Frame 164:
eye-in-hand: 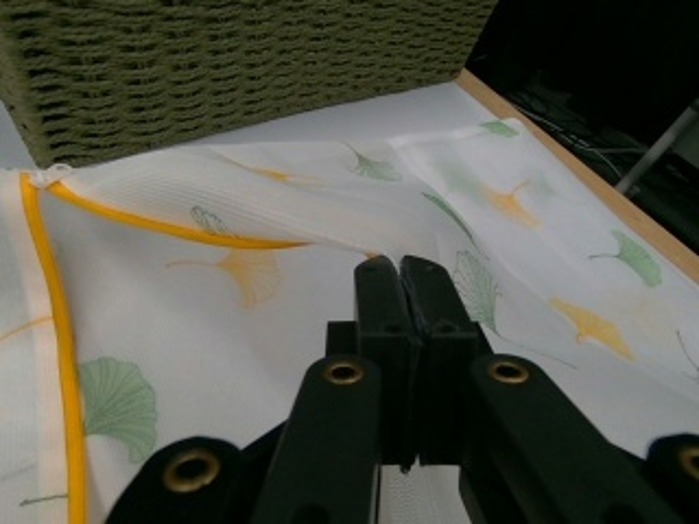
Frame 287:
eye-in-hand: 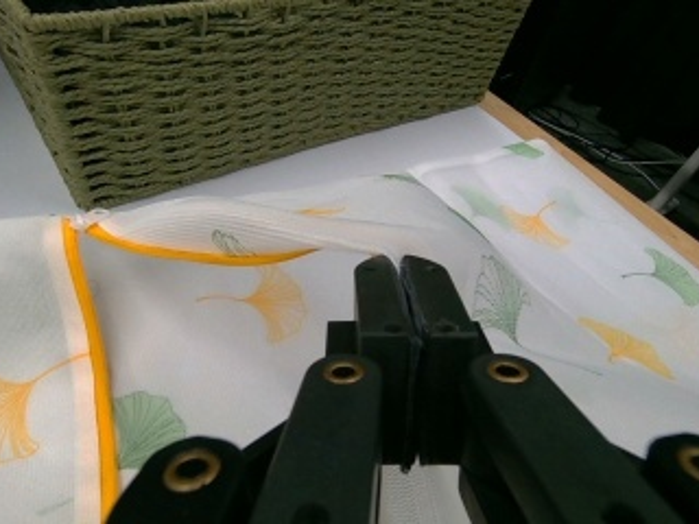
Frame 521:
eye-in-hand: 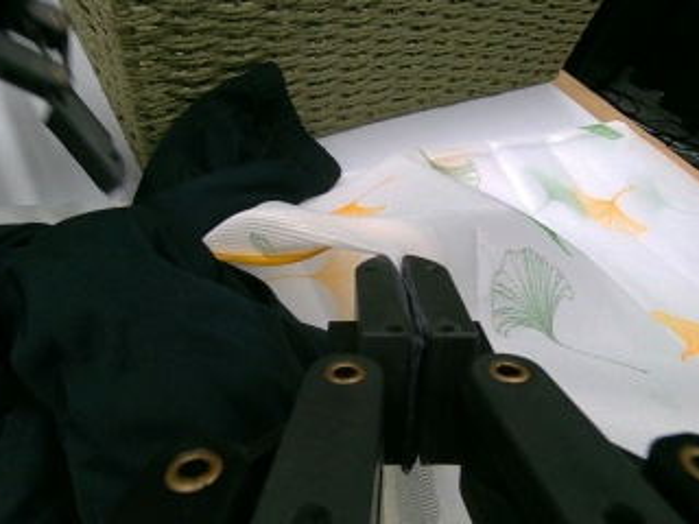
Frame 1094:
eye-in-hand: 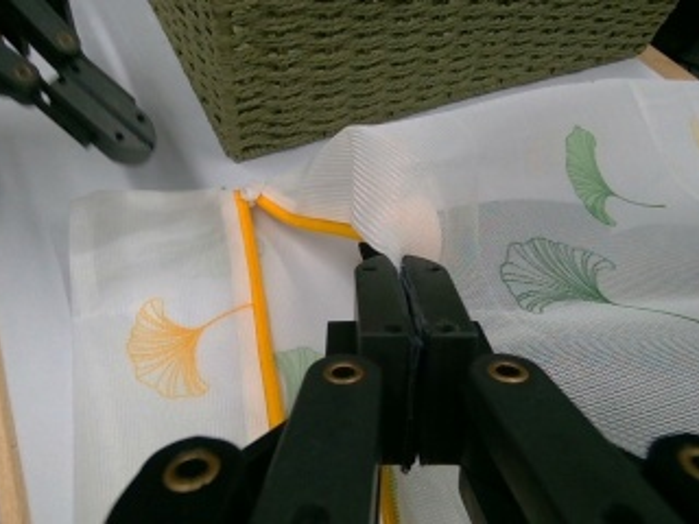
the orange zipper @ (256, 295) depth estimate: 0.231 metres
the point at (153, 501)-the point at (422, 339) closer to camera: The point at (153, 501)
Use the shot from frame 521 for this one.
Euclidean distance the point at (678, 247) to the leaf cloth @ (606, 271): 0.075 metres
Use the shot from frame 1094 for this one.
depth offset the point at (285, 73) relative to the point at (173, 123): -0.040 metres
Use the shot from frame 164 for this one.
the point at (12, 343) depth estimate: 0.211 metres
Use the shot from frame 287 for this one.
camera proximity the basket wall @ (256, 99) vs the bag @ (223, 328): The bag
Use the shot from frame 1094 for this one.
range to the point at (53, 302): 0.224 metres
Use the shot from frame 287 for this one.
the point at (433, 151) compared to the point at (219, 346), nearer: The point at (219, 346)
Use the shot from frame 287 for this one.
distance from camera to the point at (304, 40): 0.305 metres
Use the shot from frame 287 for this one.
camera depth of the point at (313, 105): 0.347 metres
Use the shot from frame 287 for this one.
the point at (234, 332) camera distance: 0.253 metres
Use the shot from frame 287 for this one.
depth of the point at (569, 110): 1.943 metres
